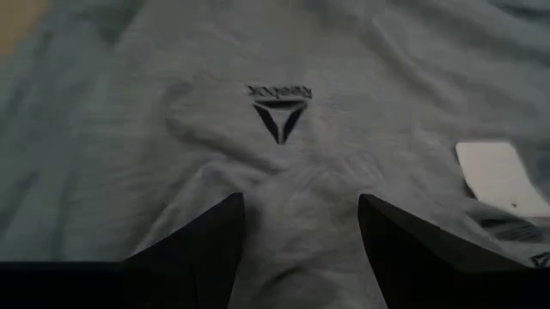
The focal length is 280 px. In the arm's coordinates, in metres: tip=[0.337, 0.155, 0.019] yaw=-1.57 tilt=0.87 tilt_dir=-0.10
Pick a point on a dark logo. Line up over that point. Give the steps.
Dark logo: at (278, 109)
Going straight down, the gripper lands at: (287, 228)
Error right in the image ≈ -0.005 m
Error up in the image ≈ 0.074 m
Image right, in the arm's axes = (cos(yaw), sin(yaw)) = (cos(-1.57), sin(-1.57)) = (0.001, -1.000)
Image up, in the arm's axes = (-sin(yaw), cos(yaw)) = (1.000, 0.001)
Move = error right * image right + error up * image up = -0.005 * (0.001, -1.000) + 0.074 * (1.000, 0.001) = (0.074, 0.005) m
Goal = tip + move = (0.337, 0.155) + (0.074, 0.005) = (0.411, 0.160) m
Length of the move = sqrt(0.074^2 + 0.005^2) = 0.074 m
Lined up already (within 0.02 m)? 0.074 >= 0.02, so no
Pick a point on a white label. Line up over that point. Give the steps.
White label: at (503, 175)
Going straight down, the gripper lands at: (287, 228)
Error right in the image ≈ 0.138 m
Error up in the image ≈ 0.037 m
Image right, in the arm's axes = (cos(yaw), sin(yaw)) = (cos(-1.57), sin(-1.57)) = (0.001, -1.000)
Image up, in the arm's axes = (-sin(yaw), cos(yaw)) = (1.000, 0.001)
Move = error right * image right + error up * image up = 0.138 * (0.001, -1.000) + 0.037 * (1.000, 0.001) = (0.037, -0.138) m
Goal = tip + move = (0.337, 0.155) + (0.037, -0.138) = (0.374, 0.017) m
Length of the move = sqrt(0.037^2 + (-0.138)^2) = 0.143 m
Lined up already (within 0.02 m)? 0.143 >= 0.02, so no
